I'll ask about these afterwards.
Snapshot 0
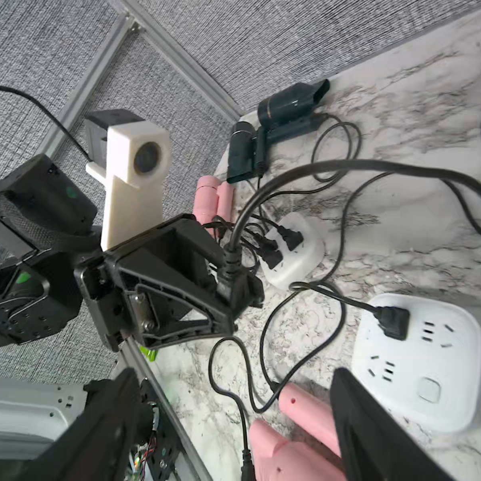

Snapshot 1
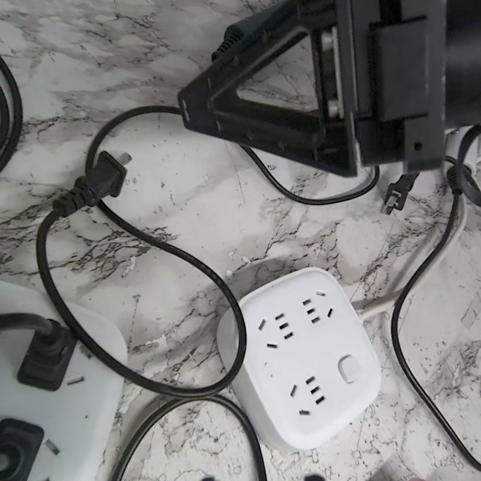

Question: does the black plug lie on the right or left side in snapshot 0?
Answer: right

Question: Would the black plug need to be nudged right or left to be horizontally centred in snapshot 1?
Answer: right

